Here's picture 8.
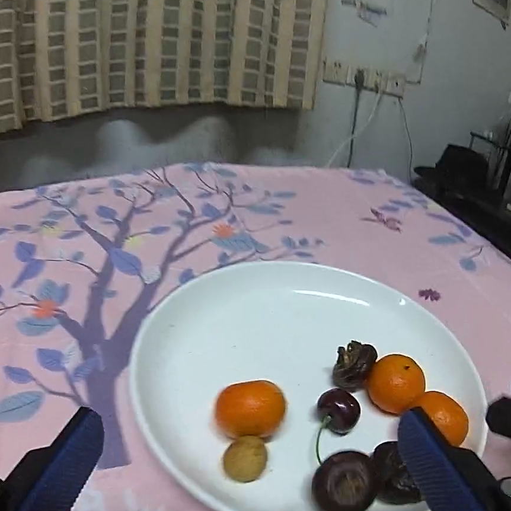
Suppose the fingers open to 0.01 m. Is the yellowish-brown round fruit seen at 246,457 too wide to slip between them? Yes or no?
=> Yes.
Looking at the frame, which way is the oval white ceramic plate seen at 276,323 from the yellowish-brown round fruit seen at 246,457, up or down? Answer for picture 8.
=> Up.
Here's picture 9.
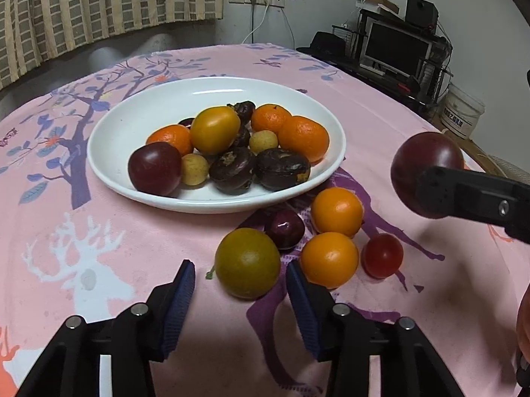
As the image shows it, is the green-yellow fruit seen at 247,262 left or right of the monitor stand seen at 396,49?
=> Left.
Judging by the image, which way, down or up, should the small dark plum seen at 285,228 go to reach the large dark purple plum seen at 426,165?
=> Up.
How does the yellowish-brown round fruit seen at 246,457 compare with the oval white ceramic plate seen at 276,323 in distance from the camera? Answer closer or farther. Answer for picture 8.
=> Closer.
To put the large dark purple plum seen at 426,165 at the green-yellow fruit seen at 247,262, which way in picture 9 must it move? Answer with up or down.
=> Down.
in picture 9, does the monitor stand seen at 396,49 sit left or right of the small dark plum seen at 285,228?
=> Right.
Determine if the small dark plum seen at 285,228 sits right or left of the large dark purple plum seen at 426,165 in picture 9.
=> Left.
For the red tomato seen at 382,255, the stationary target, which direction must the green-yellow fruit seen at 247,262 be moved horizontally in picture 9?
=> Right.
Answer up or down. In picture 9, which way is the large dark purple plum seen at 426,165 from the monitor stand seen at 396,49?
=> Down.
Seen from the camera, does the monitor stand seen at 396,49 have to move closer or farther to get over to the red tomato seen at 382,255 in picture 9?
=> Closer.
